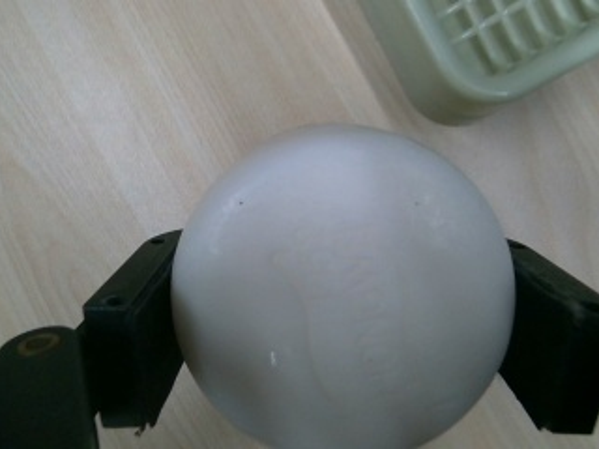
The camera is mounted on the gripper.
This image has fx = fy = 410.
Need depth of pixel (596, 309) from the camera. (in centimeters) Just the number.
6.7

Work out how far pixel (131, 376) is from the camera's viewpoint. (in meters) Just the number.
0.067

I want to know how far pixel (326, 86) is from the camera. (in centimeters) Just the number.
15.5

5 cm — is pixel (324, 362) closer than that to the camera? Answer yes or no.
no

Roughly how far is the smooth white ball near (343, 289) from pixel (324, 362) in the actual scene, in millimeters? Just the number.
13

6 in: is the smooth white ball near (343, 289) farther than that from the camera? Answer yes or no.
no

